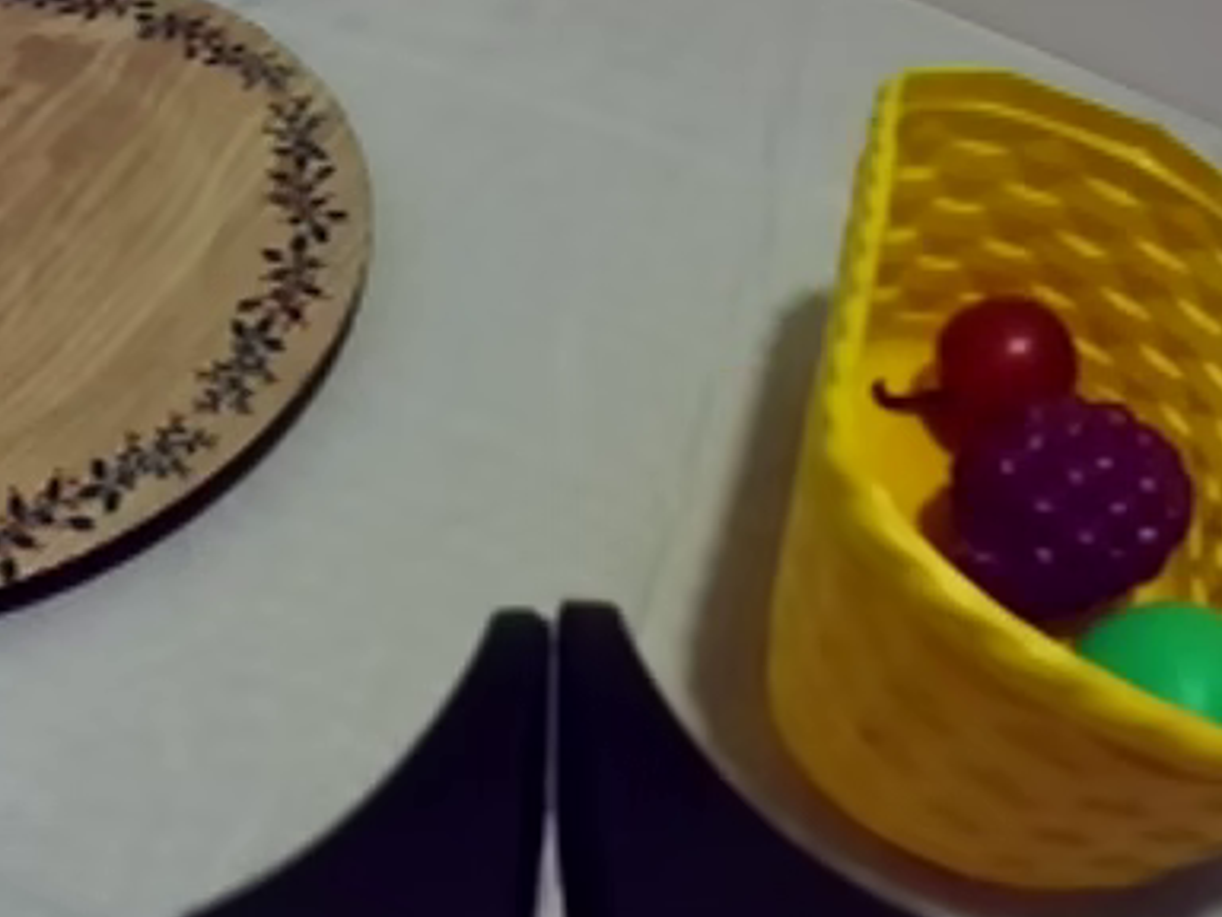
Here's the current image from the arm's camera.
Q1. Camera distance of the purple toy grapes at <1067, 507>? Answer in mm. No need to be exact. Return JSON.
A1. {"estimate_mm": 315}

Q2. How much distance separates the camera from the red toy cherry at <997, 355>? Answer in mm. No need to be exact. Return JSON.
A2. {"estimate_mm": 358}

